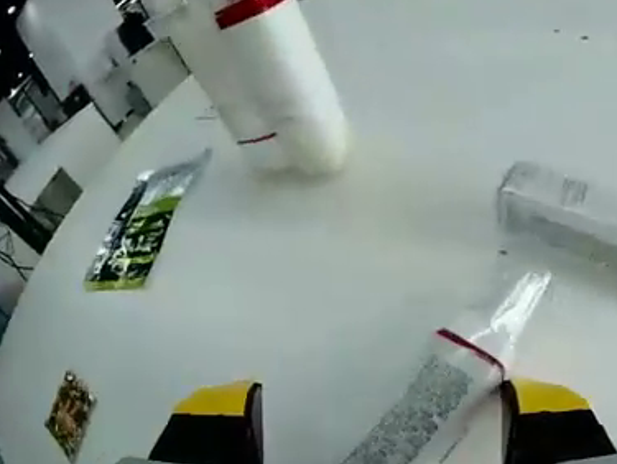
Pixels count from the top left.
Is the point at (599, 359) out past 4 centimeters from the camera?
yes
